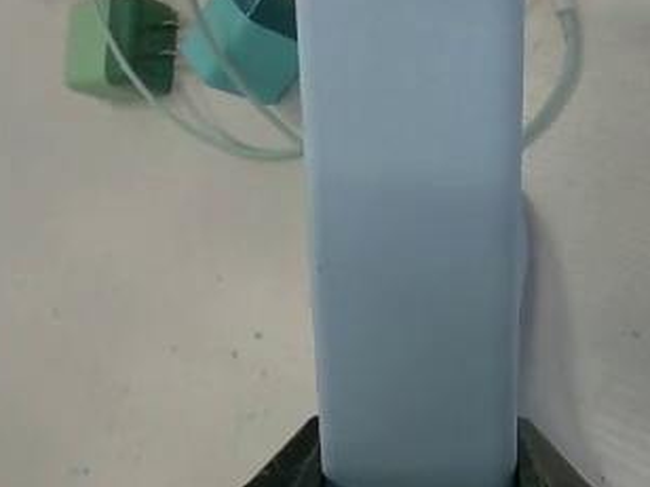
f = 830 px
Operator: Need depth of the blue socket strip at (406, 135) from the camera. Round it.
Robot: About 0.10 m
Operator: between the spot at pixel (575, 154) and the spot at pixel (218, 469) which is further from camera
Robot: The spot at pixel (218, 469)
Operator: In this picture, how far from the camera is the spot at pixel (558, 475)? Round it.
Robot: About 0.11 m
Operator: Camera distance of the spot at pixel (532, 485)? Round it.
Robot: About 0.11 m
Operator: what is distance of the spot at pixel (361, 201) to the camera
Round it.
Robot: About 0.10 m
Operator: So how far away from us is the spot at pixel (366, 268) in this picture? Round it.
Robot: About 0.10 m
